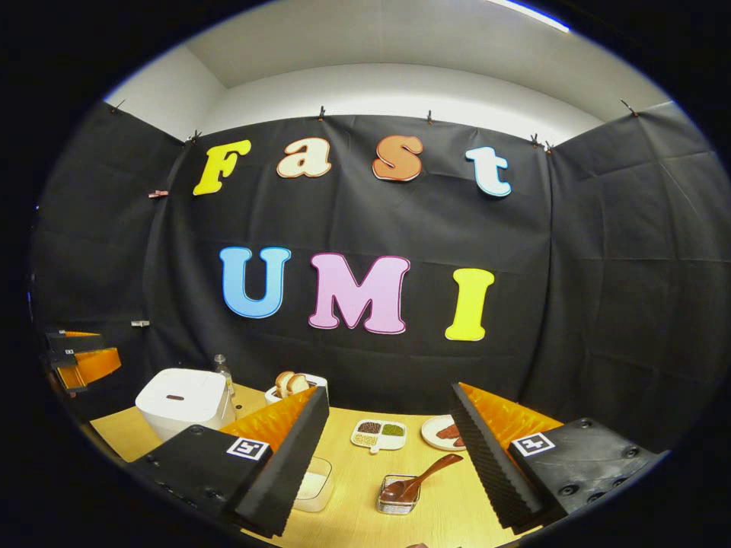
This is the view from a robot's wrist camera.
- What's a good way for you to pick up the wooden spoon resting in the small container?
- Grip its handle and lift gently
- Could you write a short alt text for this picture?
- A fisheye view of a robot gripper over a table of food items, facing a black curtain decorated with colorful letters.
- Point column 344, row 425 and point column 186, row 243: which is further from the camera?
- Point column 186, row 243
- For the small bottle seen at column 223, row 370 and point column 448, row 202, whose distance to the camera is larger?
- Point column 448, row 202
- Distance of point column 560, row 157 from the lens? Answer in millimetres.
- Approx. 797 mm
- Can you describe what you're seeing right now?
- I see a wooden table with food, small dishes and white containers on it, in front of a black curtain with colorful letters, with my two gripper fingers in the foreground.
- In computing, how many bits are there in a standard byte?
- Eight bits
